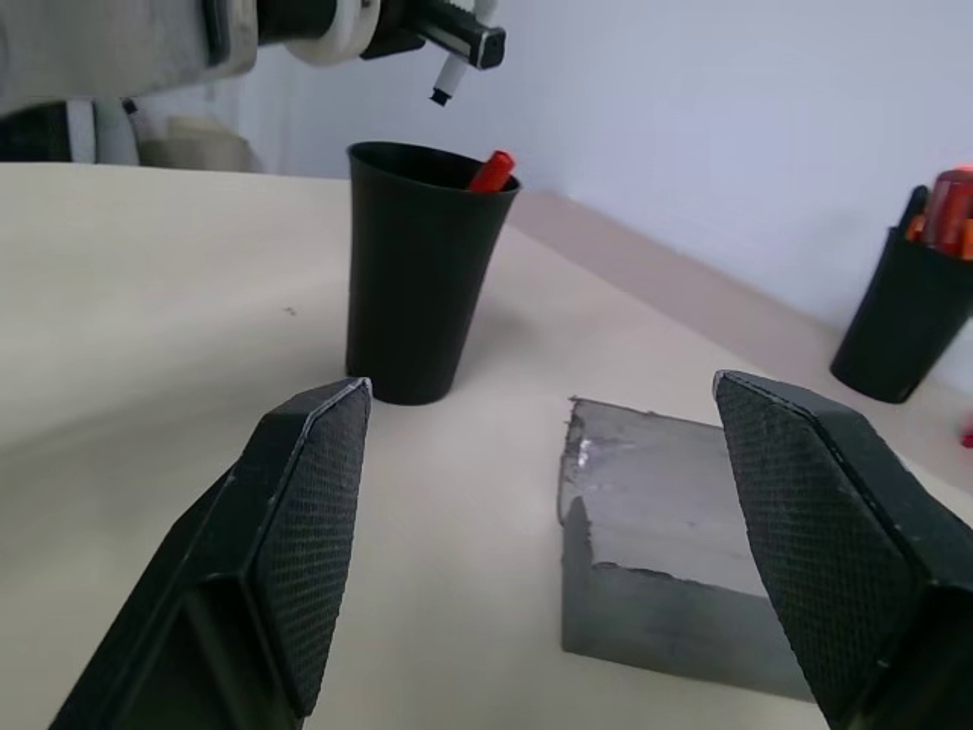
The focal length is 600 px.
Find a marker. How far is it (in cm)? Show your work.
Position in the image: (494, 174)
Endpoints: (483, 192), (508, 154)
Span in the image = sqrt((508 - 483)^2 + (192 - 154)^2) = 45 px
True span ≈ 1.9 cm
Depth = focal length * true span / span in the image = 600 * 1.9 / 45 = 25.3 cm
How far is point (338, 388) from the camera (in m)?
0.09
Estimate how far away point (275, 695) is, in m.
0.07
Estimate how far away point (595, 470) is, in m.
0.27
